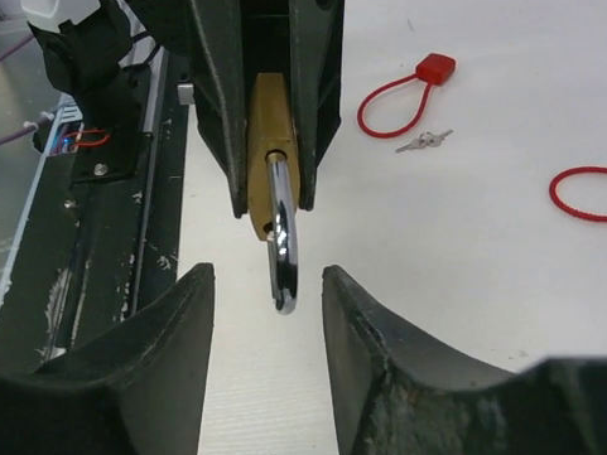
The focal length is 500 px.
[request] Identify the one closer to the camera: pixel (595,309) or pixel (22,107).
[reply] pixel (595,309)
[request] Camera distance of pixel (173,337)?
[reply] around 0.09 m
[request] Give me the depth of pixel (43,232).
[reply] around 0.47 m
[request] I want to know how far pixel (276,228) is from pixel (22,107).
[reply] around 0.60 m
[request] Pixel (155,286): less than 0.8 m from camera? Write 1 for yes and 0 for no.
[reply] 1
